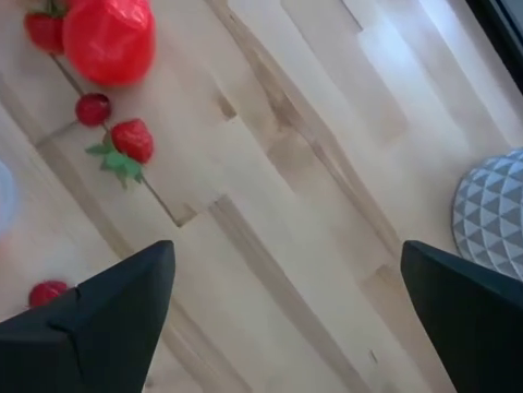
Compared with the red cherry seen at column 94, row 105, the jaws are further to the right in the image.
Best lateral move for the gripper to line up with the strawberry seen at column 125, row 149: left.
